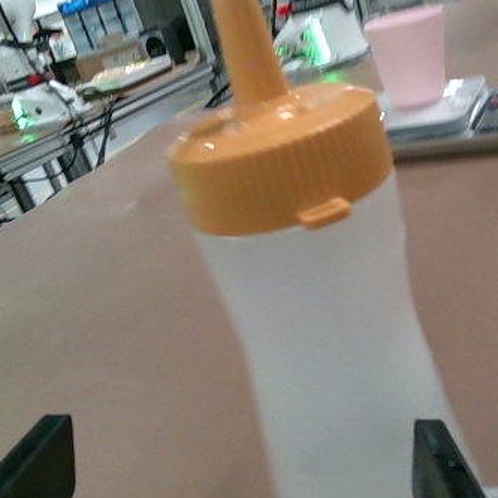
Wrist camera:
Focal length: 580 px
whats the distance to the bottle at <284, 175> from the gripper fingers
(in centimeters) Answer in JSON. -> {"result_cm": 7.7}
